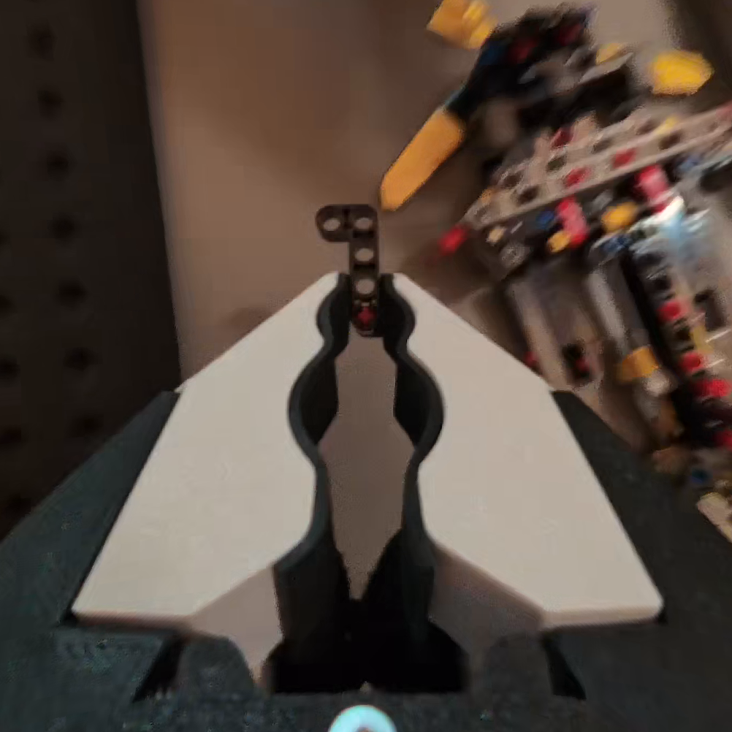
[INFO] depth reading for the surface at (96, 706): 5.8 cm.
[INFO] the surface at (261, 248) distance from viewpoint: 21.2 cm.
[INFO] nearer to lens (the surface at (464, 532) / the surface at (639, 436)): The surface at (464, 532).
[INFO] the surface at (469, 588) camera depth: 6.8 cm.
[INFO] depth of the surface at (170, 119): 21.4 cm.
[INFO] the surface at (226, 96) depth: 21.5 cm.
